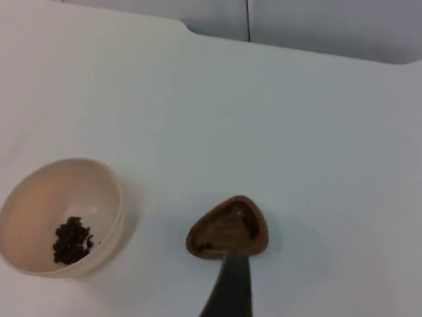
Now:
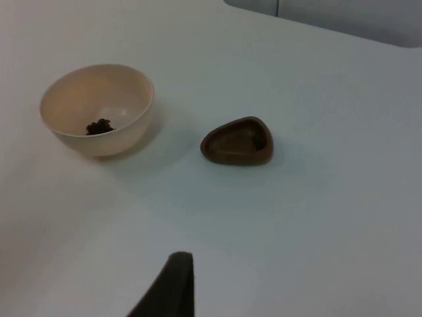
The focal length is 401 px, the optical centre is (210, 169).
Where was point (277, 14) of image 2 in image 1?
[247, 37]
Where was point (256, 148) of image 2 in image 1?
[250, 235]
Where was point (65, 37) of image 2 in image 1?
[16, 108]
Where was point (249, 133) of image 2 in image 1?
[239, 213]
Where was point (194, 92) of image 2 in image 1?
[170, 163]
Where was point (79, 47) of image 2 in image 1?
[33, 119]
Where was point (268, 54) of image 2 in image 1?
[245, 97]
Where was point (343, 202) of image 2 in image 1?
[356, 295]
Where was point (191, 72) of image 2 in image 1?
[162, 135]
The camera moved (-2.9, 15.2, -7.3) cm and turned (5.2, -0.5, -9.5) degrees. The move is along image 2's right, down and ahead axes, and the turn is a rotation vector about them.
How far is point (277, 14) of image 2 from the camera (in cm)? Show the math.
In image 1: (247, 37)
Lens distortion: small
Without the rotation = (247, 37) rotated by (-5.2, 0.5, 9.5) degrees = (267, 84)
Disparity in y = 84 − 14 = 70 px
Pixels from centre = 84 − 169 = -85 px
Depth = (focal length × move down − pixels from centre × move ahead) / disparity = (401 × 15.2 − (-85) × (-7.3)) / 70 = (6095.2 − 620.5) / 70 = 5474.7 / 70 = 78.2 cm
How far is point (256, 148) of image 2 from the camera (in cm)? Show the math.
In image 1: (250, 235)
Lens distortion: small
Without the rotation = (250, 235) rotated by (-5.2, 0.5, 9.5) degrees = (240, 279)
Disparity in y = 279 − 148 = 131 px
Pixels from centre = 279 − 169 = 110 px
Depth = (focal length × move down − pixels from centre × move ahead) / disparity = (401 × 15.2 − 110 × (-7.3)) / 131 = (6095.2 − (-803)) / 131 = 6898.2 / 131 = 52.7 cm
